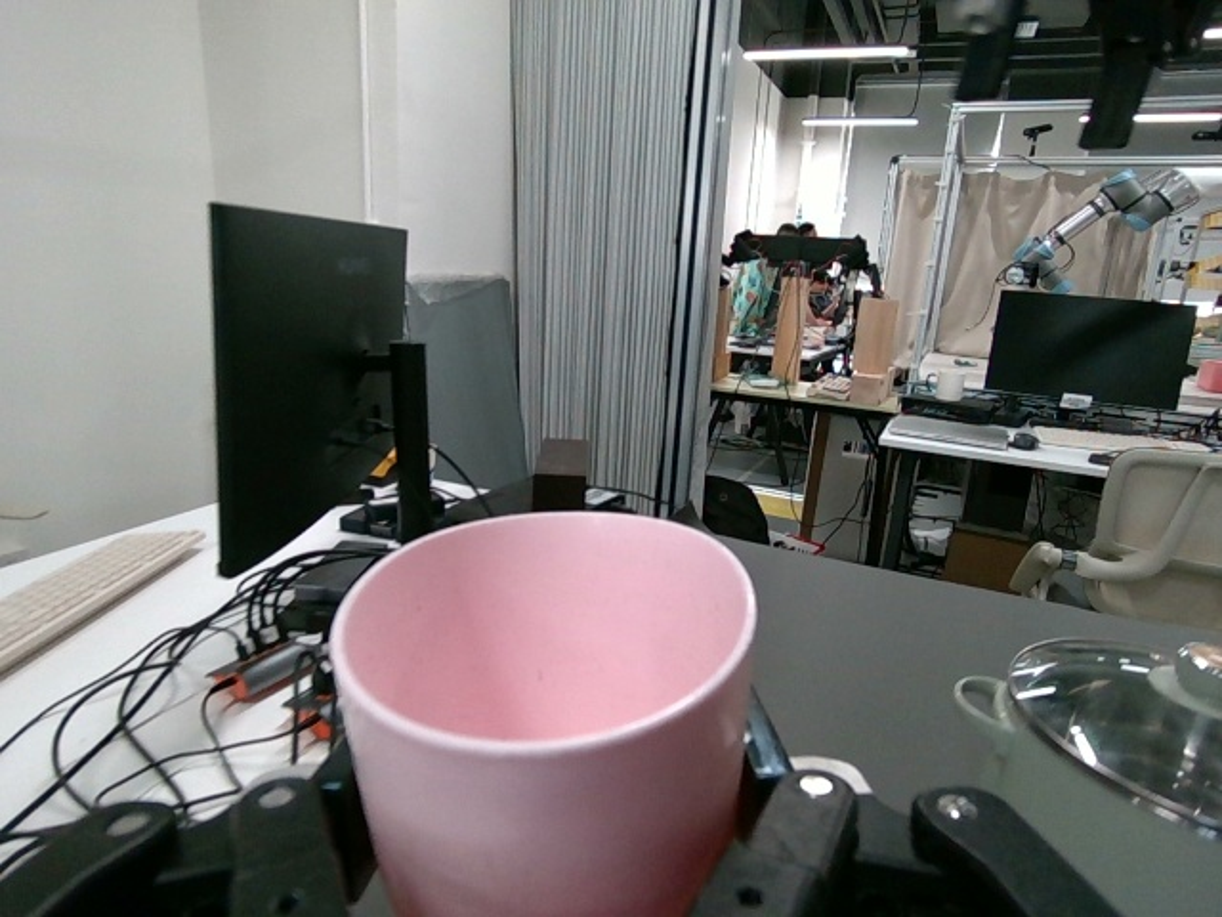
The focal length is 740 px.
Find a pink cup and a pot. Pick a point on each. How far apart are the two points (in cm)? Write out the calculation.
Pink cup: pixel (545, 667), depth ≈ 16.2 cm
Pot: pixel (1104, 730), depth ≈ 49.2 cm
Offset across the image ≈ 36.8 cm
Depth offset = 49.2 - 16.2 = 33.0 cm
Straight-line distance = √(offset across the image² + depth offset²) = √(36.8² + 33.0²) = 49.4 cm
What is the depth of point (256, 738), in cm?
66.0
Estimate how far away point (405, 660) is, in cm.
13.7
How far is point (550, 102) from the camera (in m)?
2.340
